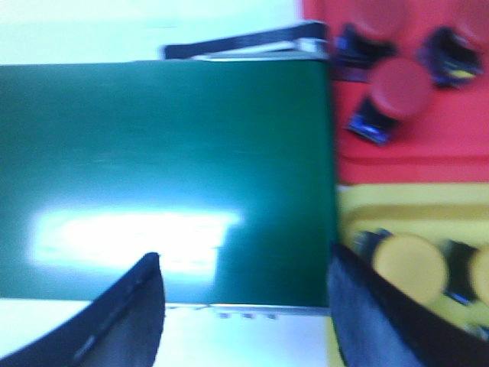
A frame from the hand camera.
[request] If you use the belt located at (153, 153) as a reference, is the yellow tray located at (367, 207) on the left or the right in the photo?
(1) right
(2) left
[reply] (1)
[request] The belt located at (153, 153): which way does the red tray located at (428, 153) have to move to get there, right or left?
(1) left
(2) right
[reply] (1)
